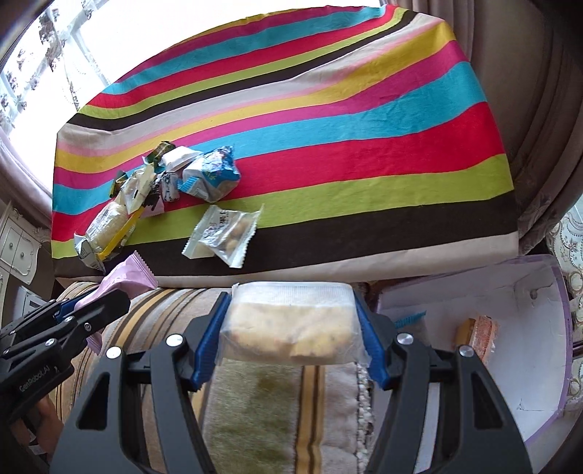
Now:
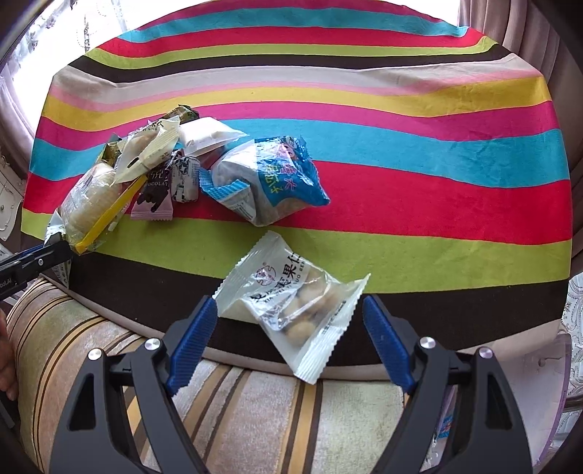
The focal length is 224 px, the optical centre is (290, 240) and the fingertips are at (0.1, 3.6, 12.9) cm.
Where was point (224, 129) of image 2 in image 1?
[188, 151]
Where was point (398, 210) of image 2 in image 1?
[305, 172]
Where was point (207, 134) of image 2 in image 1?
[178, 157]
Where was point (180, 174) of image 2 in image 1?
[166, 184]
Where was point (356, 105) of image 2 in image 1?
[284, 109]
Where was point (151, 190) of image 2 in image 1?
[150, 199]
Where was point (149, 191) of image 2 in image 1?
[149, 200]
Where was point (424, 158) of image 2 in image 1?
[333, 131]
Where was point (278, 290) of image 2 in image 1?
[217, 231]
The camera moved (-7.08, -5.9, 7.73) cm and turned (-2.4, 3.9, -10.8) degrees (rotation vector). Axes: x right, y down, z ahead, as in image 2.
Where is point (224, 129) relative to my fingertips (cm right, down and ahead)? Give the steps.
Match in image 1: (188, 151)
Lens distortion: too large to triangulate
Estimated depth ≈ 16.6 cm
Right of the camera ≈ -5.6 cm
Down from the camera ≈ -9.3 cm
From the fingertips = (right, down, depth) - fingertips = (-5.6, -9.3, 16.6) - (0.1, 3.6, 12.9) = (-5.7, -12.9, 3.7) cm
Is that point where the fingertips would close? no
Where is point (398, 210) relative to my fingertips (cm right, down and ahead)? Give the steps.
Match in image 1: (305, 172)
Lens distortion: too large to triangulate
Estimated depth ≈ 15.9 cm
Right of the camera ≈ 8.4 cm
Down from the camera ≈ -2.3 cm
From the fingertips = (right, down, depth) - fingertips = (8.4, -2.3, 15.9) - (0.1, 3.6, 12.9) = (8.3, -5.9, 3.0) cm
Is that point where the fingertips would close? no
